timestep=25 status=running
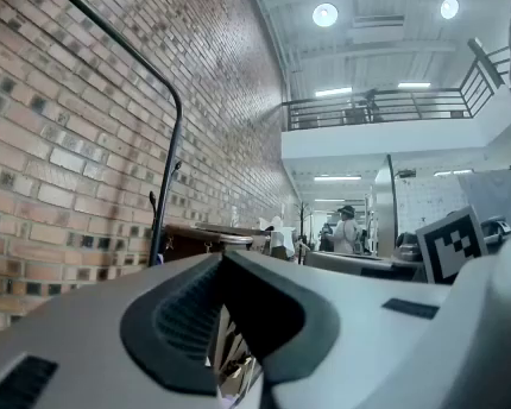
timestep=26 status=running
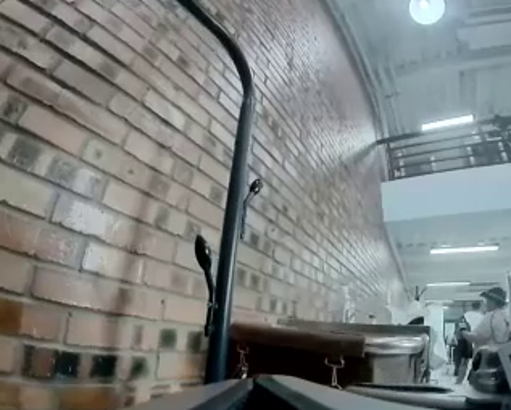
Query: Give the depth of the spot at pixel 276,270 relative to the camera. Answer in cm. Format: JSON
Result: {"value_cm": 81.7}
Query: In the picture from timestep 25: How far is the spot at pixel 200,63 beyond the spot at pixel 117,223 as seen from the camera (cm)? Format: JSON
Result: {"value_cm": 37.3}
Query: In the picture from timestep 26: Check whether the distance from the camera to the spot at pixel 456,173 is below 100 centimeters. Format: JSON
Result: {"value": false}
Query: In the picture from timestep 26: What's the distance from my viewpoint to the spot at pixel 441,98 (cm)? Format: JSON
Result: {"value_cm": 435.2}
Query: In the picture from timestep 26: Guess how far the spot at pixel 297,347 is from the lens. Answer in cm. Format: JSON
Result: {"value_cm": 35.5}
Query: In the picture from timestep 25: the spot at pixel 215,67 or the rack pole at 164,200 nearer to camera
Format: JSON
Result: {"value": "rack pole at 164,200"}
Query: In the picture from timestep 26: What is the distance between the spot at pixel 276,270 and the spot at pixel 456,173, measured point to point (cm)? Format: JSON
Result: {"value_cm": 369.0}
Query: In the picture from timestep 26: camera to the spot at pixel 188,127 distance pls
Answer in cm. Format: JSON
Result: {"value_cm": 61.8}
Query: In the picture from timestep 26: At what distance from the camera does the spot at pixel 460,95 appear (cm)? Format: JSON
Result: {"value_cm": 412.8}
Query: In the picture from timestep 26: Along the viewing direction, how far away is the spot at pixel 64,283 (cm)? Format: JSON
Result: {"value_cm": 32.2}
